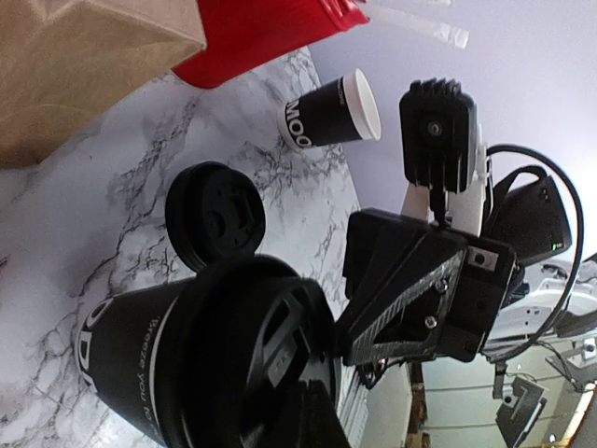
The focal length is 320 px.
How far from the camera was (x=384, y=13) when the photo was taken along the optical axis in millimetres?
200

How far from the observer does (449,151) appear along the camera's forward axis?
0.442 feet

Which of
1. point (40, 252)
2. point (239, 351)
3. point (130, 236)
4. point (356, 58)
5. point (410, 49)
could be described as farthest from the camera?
point (356, 58)

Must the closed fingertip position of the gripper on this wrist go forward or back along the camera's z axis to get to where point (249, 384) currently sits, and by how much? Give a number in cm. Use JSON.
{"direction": "back", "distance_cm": 1.9}

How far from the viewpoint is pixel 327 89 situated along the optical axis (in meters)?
0.337

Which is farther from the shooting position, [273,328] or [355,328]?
[355,328]

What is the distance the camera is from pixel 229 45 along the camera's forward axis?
8.04 inches

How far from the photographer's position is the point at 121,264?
16.7 centimetres

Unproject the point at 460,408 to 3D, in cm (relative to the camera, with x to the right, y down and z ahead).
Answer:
(188.0, 214.3, 306.4)

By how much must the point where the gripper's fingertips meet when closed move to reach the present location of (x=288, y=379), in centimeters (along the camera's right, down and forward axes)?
(-0.6, -0.4, 0.2)

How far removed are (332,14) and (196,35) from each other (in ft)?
0.462

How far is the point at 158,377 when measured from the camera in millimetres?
75

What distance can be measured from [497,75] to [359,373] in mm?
611

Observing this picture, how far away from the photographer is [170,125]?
0.713 ft

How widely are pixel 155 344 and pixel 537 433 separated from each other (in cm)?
442.8

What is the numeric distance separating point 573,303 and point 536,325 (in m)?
0.114

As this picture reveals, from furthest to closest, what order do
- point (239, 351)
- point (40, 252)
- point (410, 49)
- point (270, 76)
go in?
point (410, 49)
point (270, 76)
point (40, 252)
point (239, 351)

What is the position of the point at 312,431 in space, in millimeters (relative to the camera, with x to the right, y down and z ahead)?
(2, 48, 65)

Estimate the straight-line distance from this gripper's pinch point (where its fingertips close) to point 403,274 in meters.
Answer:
0.067

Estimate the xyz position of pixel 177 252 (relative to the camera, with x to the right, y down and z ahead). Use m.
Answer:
(-0.088, 0.015, 0.208)

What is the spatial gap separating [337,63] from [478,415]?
4.148 metres

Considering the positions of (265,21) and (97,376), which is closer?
(97,376)

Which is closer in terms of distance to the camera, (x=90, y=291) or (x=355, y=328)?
(x=355, y=328)

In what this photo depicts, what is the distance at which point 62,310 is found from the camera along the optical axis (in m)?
0.128

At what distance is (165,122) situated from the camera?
21.3cm

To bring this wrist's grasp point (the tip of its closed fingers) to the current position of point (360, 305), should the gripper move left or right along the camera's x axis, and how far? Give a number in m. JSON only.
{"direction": "right", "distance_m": 0.021}

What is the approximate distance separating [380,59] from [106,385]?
25.54 inches
